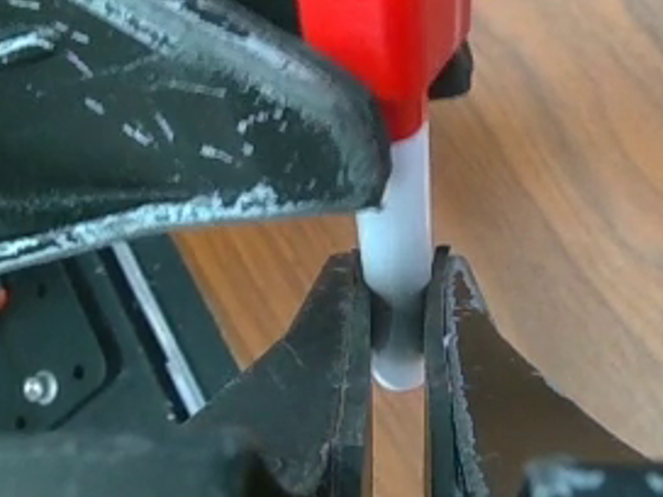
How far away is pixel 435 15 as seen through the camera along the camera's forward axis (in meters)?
0.083

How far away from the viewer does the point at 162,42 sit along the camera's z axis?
0.089 meters

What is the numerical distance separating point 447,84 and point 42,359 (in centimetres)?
34.8

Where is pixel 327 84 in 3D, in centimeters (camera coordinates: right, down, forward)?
(0.0, -1.5, 8.6)

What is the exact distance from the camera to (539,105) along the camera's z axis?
307 mm

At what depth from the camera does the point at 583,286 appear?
0.302 meters

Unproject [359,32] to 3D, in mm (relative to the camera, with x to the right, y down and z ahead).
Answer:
(2, -19, 83)

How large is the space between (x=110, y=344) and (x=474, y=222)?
0.540 ft

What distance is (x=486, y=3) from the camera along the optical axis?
1.038ft

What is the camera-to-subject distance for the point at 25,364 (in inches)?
16.59

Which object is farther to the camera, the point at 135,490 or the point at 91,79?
the point at 91,79

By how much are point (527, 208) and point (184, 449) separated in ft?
0.934

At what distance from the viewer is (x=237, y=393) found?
0.091m

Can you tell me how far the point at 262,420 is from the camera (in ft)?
0.275

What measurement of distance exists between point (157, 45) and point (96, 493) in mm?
62

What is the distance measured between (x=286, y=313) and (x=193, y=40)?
0.279 metres

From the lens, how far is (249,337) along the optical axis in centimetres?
37.3

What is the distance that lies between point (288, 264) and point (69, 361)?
10.9 centimetres

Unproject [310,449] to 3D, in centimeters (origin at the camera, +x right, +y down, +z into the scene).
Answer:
(-0.1, 1.5, 7.5)
